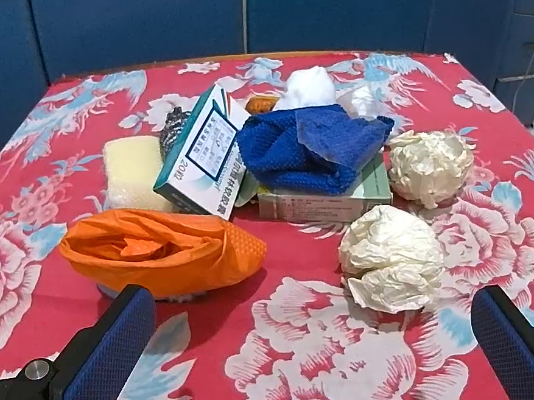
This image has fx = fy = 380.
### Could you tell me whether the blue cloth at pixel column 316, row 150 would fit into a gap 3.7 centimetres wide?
no

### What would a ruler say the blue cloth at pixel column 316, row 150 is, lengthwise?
8.6 centimetres

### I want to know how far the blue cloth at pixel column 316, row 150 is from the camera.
21.5 centimetres

